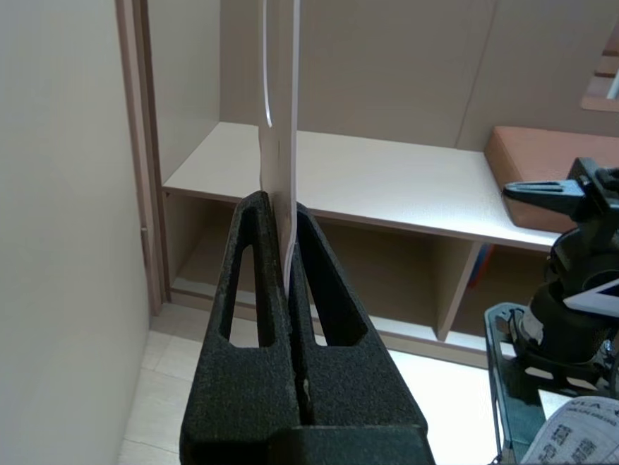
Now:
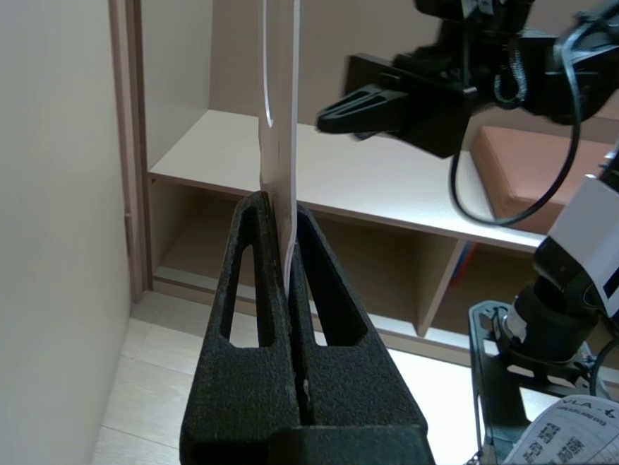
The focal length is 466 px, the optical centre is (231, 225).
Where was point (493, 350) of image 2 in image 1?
[510, 353]
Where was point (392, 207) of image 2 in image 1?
[406, 211]
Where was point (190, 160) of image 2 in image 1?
[202, 172]
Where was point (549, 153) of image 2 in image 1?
[564, 150]
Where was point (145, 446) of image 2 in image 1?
[168, 457]
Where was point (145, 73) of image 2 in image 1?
[155, 90]
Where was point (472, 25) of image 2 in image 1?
moved
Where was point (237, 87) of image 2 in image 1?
[245, 97]
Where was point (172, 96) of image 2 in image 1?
[183, 111]
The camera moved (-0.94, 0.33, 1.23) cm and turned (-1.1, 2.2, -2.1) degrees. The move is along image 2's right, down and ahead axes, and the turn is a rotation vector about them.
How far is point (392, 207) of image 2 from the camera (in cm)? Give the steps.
Same point in image 1: (406, 211)
Lens distortion: small
Without the rotation = (406, 211) rotated by (1.1, -2.2, 2.1) degrees = (387, 208)
Parallax in x = 387 - 392 = -5 px, too small to triangulate
Estimated depth: about 114.3 cm
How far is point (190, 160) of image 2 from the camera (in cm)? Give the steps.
Same point in image 1: (202, 172)
Lens distortion: small
Without the rotation = (202, 172) rotated by (1.1, -2.2, 2.1) degrees = (186, 161)
Parallax in x = 186 - 190 = -4 px, too small to triangulate
Estimated depth: about 125.2 cm
